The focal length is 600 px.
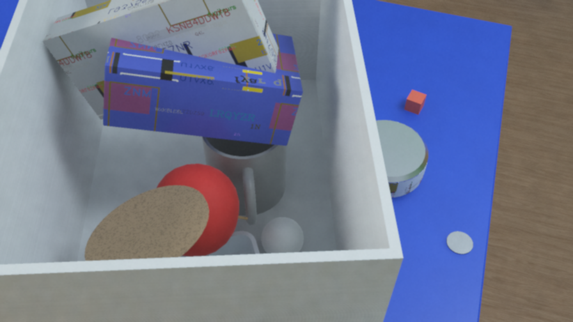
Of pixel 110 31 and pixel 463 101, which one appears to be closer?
pixel 110 31

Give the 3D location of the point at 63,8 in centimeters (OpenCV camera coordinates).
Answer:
(-20.7, -14.1, 55.4)

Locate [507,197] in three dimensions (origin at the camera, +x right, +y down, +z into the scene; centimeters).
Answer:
(61.7, 10.3, 167.1)

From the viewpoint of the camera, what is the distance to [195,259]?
0.324 metres

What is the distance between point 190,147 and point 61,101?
159mm

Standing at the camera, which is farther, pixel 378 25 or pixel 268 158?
pixel 378 25

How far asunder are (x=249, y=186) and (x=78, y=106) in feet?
0.649

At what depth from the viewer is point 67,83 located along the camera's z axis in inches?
21.97

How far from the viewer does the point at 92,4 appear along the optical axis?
62.8cm

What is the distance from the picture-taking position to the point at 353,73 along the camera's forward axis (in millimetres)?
436

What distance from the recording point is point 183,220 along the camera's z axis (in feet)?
1.453

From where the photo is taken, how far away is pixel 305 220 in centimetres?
59.9

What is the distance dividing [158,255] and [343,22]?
0.757ft

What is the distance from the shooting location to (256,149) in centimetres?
63.9

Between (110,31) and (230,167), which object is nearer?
(110,31)

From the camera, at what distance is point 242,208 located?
23.33 inches

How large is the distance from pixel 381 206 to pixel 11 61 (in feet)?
0.940

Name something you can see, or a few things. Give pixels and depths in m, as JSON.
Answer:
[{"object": "box", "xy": [201, 94], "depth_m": 0.486}, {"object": "ball", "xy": [282, 236], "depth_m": 0.543}, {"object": "coin", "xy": [459, 243], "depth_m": 0.585}]
